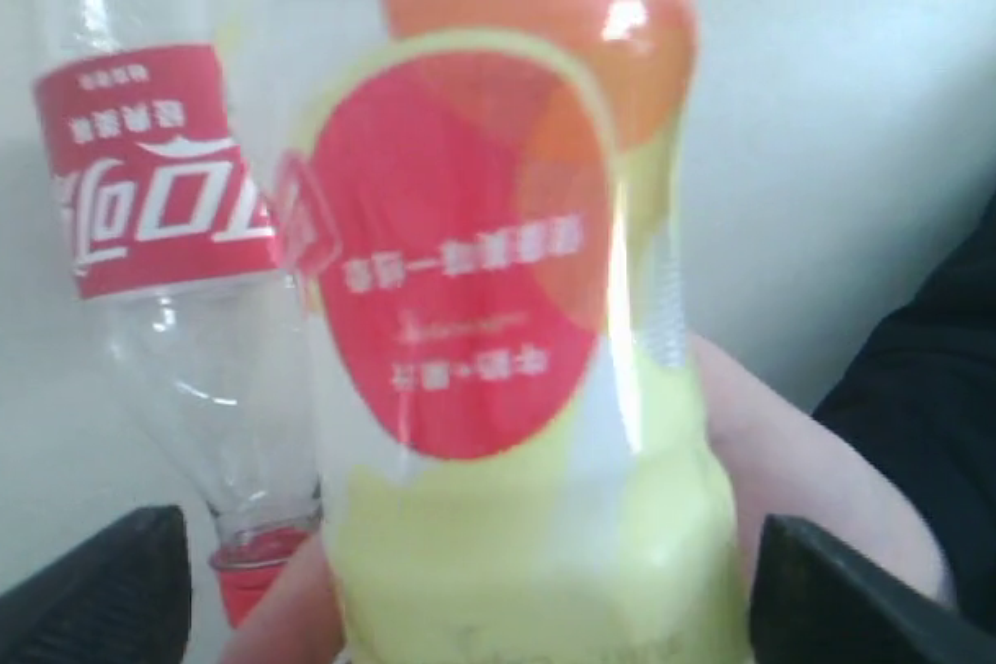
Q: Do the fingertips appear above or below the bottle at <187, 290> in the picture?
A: below
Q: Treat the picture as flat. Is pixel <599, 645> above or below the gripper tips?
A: below
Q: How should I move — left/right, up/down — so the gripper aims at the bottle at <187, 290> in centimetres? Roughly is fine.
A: 6 cm to the left / 3 cm up
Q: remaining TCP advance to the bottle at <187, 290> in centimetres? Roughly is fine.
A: 6 cm
